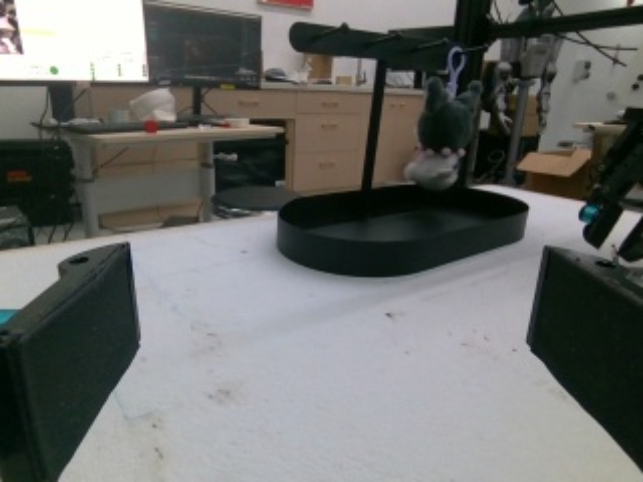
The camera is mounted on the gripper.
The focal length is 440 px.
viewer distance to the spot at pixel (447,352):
0.270 meters.
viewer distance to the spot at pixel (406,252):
0.376 meters.
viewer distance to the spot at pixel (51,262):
0.370 meters.
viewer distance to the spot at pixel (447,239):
0.401 meters.
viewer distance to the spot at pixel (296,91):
2.567 meters.
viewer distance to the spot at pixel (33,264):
0.363 meters.
